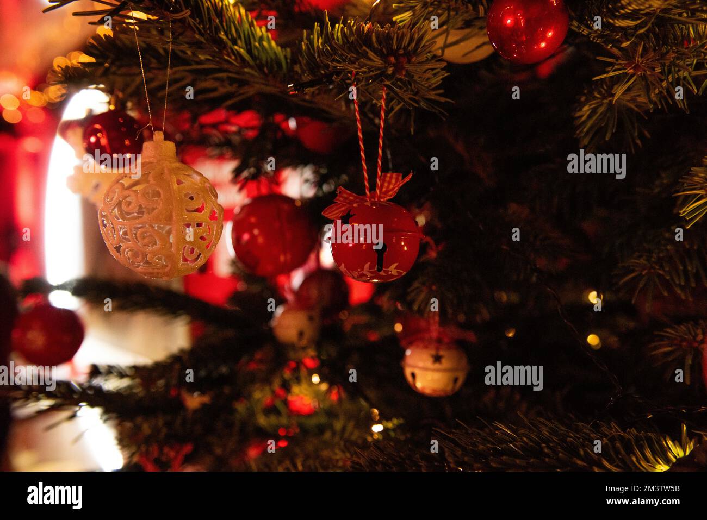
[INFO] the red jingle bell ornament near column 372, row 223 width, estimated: 2 inches
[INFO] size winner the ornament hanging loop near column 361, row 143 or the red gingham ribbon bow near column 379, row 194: the ornament hanging loop
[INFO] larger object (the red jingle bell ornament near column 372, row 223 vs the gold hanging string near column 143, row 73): the red jingle bell ornament
